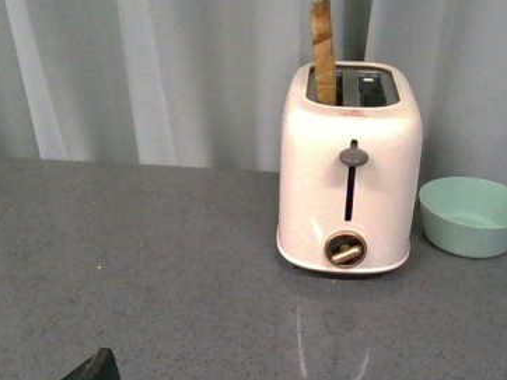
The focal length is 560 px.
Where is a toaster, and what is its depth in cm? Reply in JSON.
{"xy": [349, 154], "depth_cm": 45.7}
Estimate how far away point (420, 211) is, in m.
0.67
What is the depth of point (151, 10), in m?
0.66
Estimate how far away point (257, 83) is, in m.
0.72
